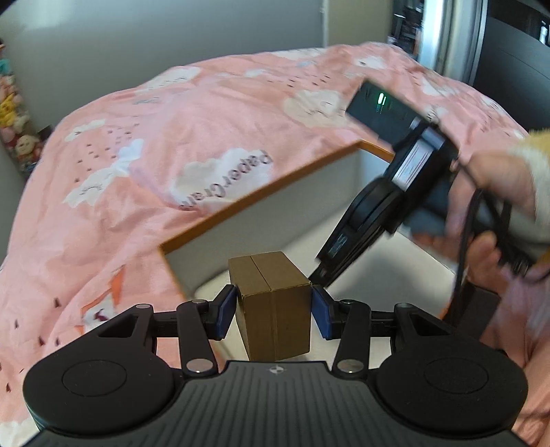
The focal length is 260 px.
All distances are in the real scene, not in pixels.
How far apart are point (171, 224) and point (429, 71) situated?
3.129 feet

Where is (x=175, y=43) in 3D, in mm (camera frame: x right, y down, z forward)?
(-569, -1063, 1095)

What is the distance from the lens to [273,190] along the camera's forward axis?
25.9cm

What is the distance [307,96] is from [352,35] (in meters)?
1.298

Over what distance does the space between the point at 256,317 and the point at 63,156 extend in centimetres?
69.4

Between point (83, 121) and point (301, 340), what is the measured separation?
86.8 centimetres

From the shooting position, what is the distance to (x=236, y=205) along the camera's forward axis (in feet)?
0.792

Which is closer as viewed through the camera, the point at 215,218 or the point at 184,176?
the point at 215,218

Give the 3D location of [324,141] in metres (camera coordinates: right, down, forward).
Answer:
(0.085, -0.144, 0.402)

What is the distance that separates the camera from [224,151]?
0.369m

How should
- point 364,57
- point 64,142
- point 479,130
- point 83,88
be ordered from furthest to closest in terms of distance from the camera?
point 83,88, point 364,57, point 64,142, point 479,130

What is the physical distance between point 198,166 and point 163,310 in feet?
0.704

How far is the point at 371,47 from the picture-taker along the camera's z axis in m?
0.767

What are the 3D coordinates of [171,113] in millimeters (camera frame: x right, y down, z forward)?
(-189, -210, 405)

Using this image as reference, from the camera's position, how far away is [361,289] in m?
0.286

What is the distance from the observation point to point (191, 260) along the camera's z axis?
0.237 meters

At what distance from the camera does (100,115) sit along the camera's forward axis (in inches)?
23.09

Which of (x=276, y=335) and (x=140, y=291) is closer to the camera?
(x=276, y=335)

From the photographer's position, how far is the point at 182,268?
23.4 centimetres

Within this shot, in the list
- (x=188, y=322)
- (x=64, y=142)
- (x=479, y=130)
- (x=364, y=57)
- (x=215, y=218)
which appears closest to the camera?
(x=188, y=322)

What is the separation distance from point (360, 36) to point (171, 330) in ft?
6.201

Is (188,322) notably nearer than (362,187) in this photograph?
Yes

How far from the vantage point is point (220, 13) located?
103.5 cm
